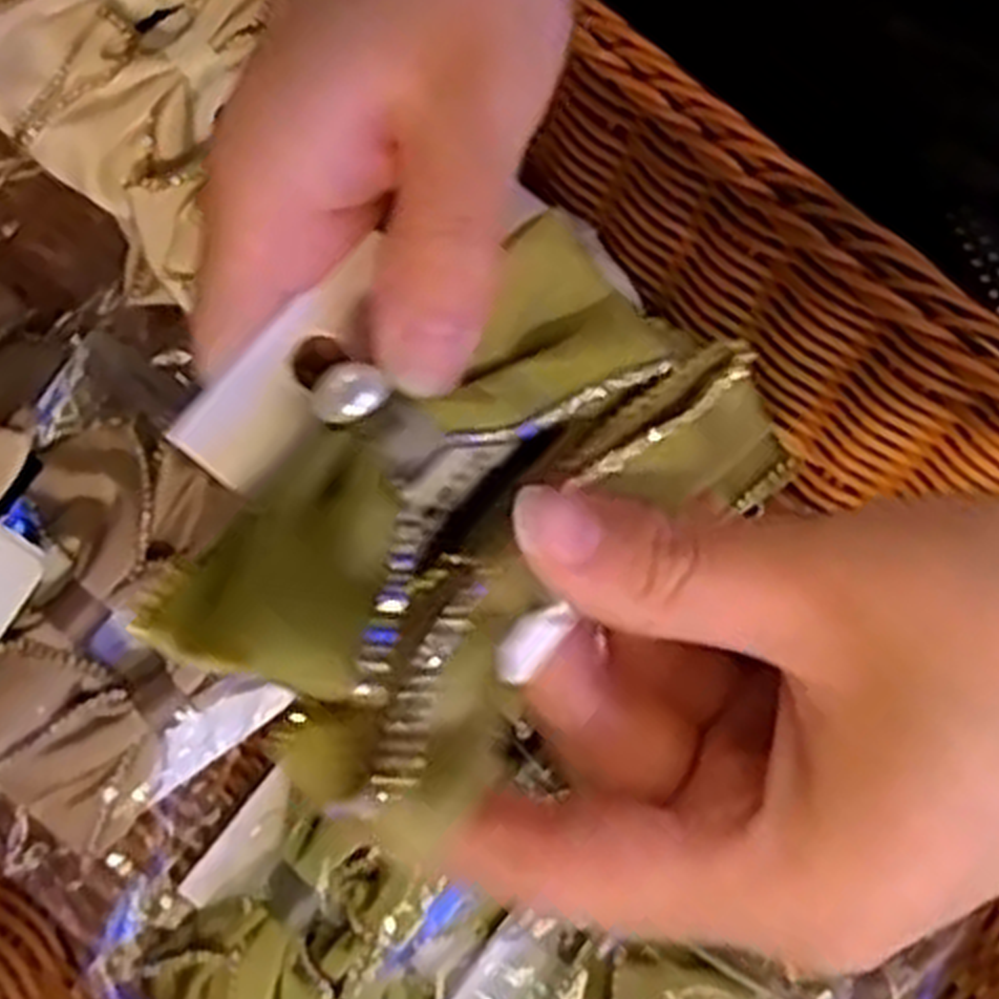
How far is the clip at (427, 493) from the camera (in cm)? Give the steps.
Edges: (730, 341), (304, 800)
Physical span ≈ 9.3 cm
Apparent span = √((730 − 304)² + (800 − 341)²) = 626 px
Focal length ≈ 1300 px
Depth = focal length × physical span ÷ apparent span = 1300 × 9.3 ÷ 626 = 19.3 cm
